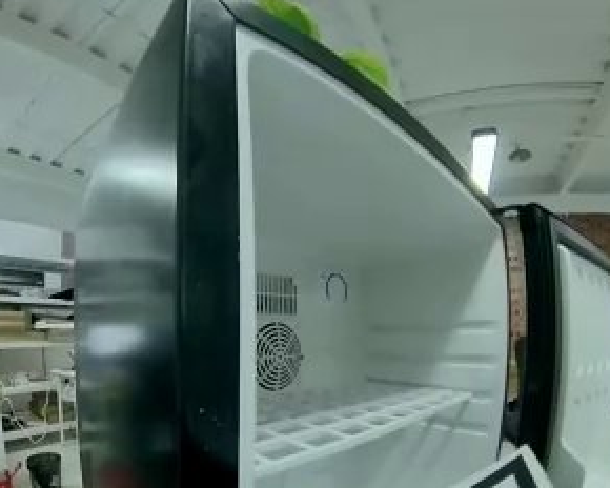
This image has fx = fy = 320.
[INFO] range to the spot at (428, 430): 0.377m
[INFO] range to the spot at (232, 385): 0.087m
[INFO] range to the spot at (274, 106): 0.170m
[INFO] range to the spot at (465, 135): 3.098m
[INFO] range to the spot at (245, 381): 0.101m
[INFO] range to the spot at (207, 192): 0.099m
[INFO] camera-to-spot at (51, 163) distance: 2.806m
